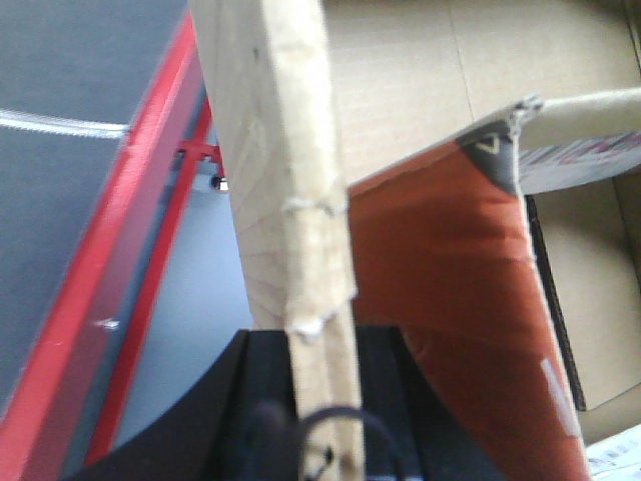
Operator: What's the depth of the spot at pixel [495, 193] in this frame? Report lengths in inches. Reply in plain English.
Robot: 4.6 inches from the camera.
Operator: What's the depth of the spot at pixel [75, 298] in this frame? Report lengths in inches. Reply in plain English.
Robot: 19.2 inches from the camera.
Operator: What's the depth of the spot at pixel [601, 96] in this frame? Report lengths in inches. Reply in plain English.
Robot: 5.4 inches from the camera.
Operator: What's the depth of the spot at pixel [338, 305] in this frame? Report lengths in inches. Reply in plain English.
Robot: 3.2 inches from the camera.
Operator: What's the depth of the spot at pixel [585, 89] in this frame? Report lengths in inches. Reply in plain English.
Robot: 13.1 inches from the camera.
Operator: What's the depth of the spot at pixel [324, 290] in this frame? Report lengths in inches. Reply in plain English.
Robot: 3.2 inches from the camera.
Operator: The spot at pixel [338, 305] and the spot at pixel [503, 455]: distance? Report lengths in inches. Reply in plain English.
Robot: It's about 3.9 inches.
Operator: Quick sanity check: the spot at pixel [503, 455] more than 10 inches out from the camera? (yes/no)
Robot: no
